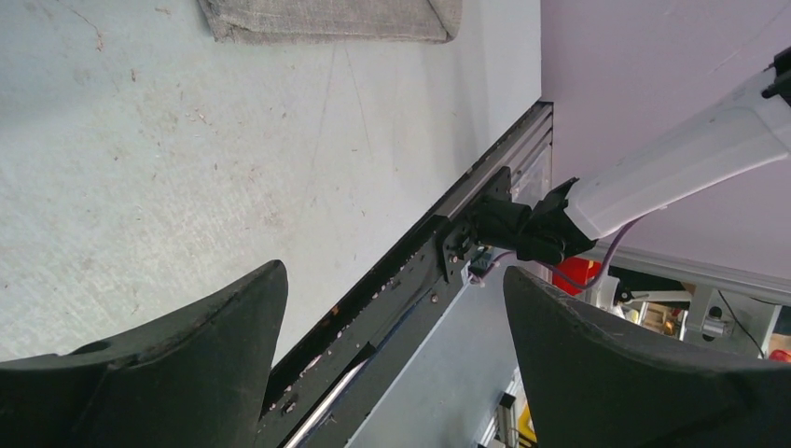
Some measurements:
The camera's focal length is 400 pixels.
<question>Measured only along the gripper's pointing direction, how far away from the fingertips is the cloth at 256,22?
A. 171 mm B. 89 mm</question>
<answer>A</answer>
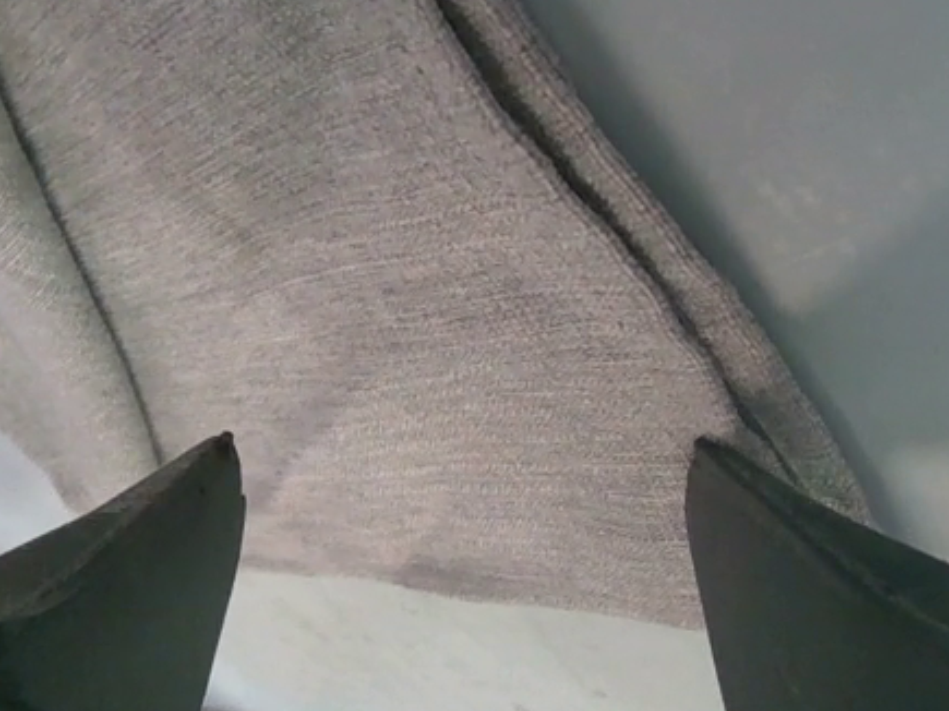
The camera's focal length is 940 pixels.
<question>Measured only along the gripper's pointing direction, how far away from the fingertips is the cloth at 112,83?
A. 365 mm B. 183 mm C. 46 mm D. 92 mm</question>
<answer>C</answer>
